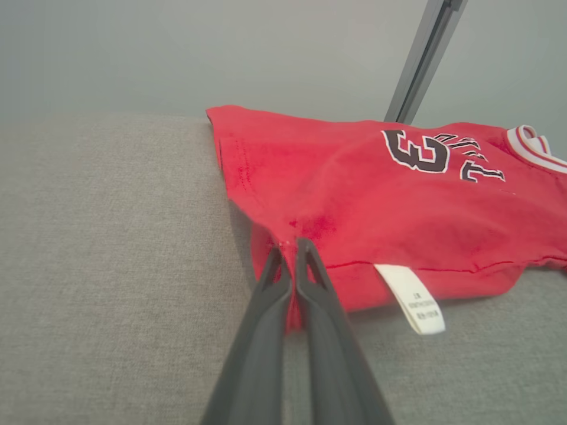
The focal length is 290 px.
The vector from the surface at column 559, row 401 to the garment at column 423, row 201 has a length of 13.8 centimeters.
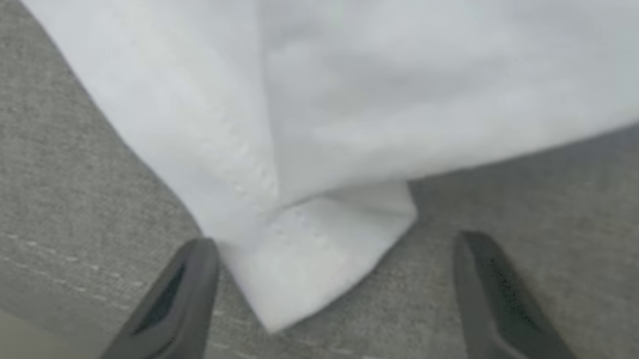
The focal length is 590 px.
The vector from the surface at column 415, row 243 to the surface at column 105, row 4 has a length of 7.0 centimeters.
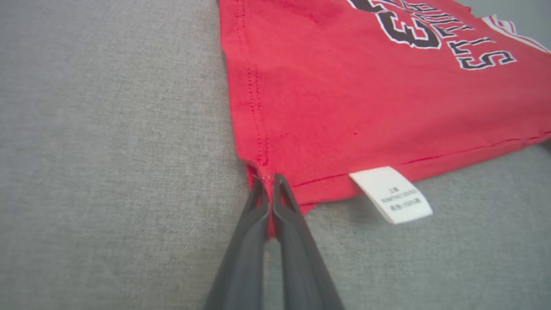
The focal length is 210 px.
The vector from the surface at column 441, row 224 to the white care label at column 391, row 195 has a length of 5.5 centimeters.
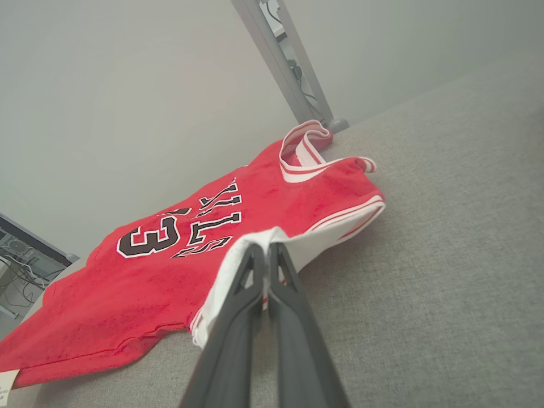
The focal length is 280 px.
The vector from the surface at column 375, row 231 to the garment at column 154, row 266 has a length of 20.8 centimeters.
